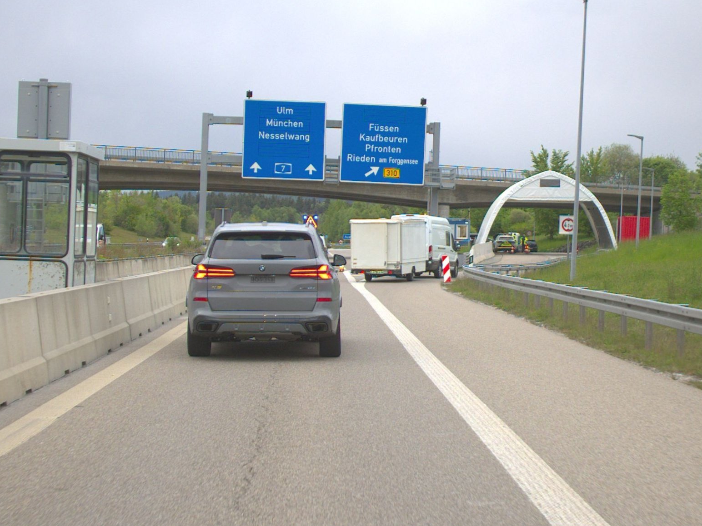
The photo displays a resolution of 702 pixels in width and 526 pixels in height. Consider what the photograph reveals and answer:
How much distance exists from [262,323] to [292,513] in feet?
33.3

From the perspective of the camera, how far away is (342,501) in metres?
9.02

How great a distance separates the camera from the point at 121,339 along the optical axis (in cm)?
2096

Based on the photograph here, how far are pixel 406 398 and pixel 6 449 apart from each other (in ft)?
16.0

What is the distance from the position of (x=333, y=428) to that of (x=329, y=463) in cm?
213

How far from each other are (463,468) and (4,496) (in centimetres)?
307

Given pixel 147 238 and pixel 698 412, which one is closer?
pixel 698 412

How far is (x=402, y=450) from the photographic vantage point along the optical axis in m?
11.3

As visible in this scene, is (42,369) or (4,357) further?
(42,369)

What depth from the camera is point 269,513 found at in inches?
344

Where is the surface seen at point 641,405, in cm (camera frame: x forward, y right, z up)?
(1463, 273, -134)

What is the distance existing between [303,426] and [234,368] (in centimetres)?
579

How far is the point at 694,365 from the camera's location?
62.2ft

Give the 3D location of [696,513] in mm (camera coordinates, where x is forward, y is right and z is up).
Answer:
(8836, 1962, -1412)

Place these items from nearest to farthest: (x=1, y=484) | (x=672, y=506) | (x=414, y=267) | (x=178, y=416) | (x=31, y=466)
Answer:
(x=672, y=506)
(x=1, y=484)
(x=31, y=466)
(x=178, y=416)
(x=414, y=267)

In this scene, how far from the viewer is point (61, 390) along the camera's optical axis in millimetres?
15664

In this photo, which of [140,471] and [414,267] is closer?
[140,471]

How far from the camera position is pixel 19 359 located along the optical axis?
47.0 ft

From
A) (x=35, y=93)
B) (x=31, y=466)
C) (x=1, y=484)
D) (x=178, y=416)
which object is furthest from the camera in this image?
(x=35, y=93)

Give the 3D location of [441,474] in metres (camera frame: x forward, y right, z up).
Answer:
(10.15, 0.59, -1.37)

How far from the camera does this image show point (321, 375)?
57.8 ft

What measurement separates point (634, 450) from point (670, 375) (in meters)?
7.01

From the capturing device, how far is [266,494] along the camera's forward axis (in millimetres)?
9365
